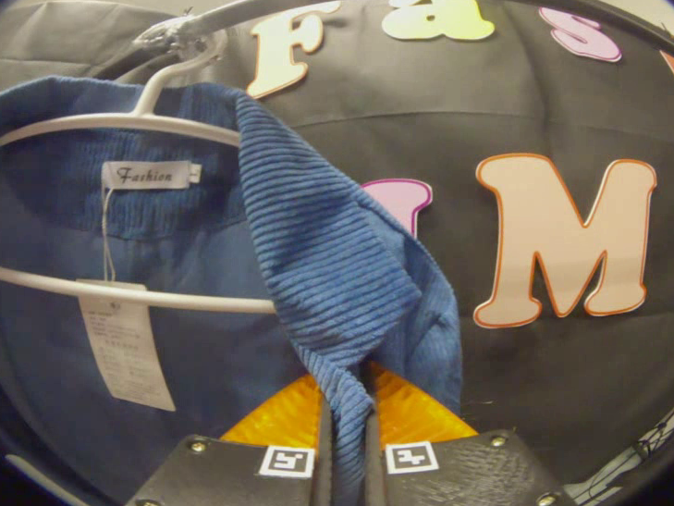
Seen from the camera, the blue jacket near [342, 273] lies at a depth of 131 mm.
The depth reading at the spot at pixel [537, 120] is 365 mm.
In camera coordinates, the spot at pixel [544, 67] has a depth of 345 mm.
